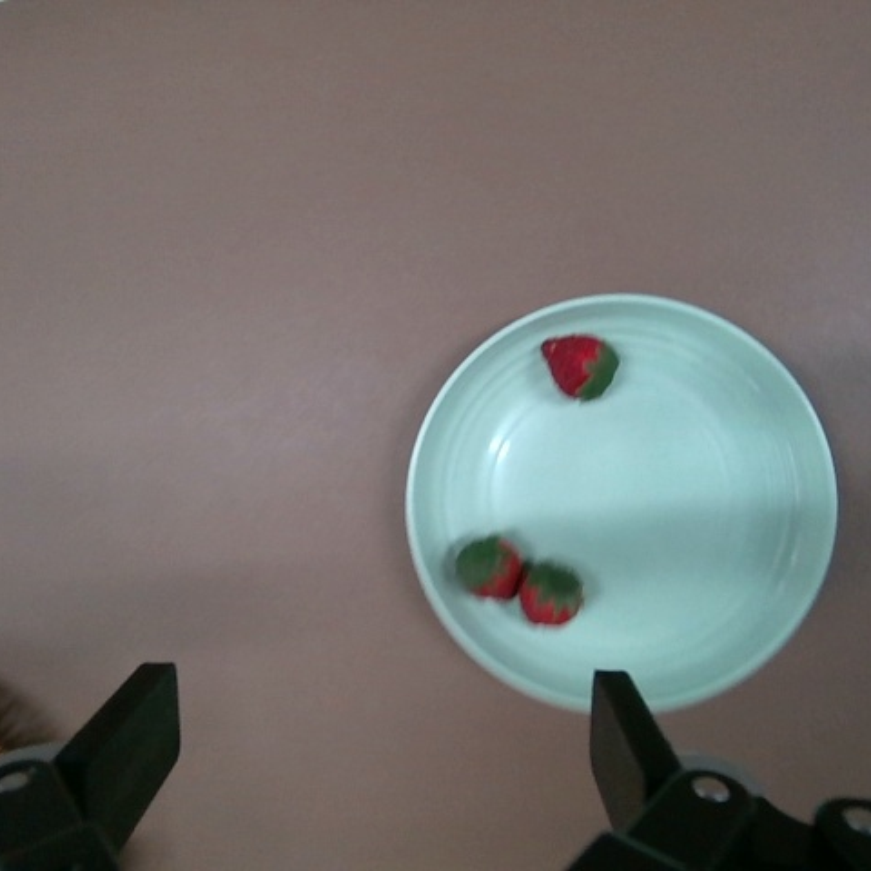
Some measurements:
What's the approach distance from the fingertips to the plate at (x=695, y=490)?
roughly 19 cm
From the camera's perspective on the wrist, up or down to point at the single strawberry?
up
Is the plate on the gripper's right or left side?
right
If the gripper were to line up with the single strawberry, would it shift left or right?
right
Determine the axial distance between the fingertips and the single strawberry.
roughly 17 cm
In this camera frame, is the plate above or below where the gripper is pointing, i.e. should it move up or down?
up
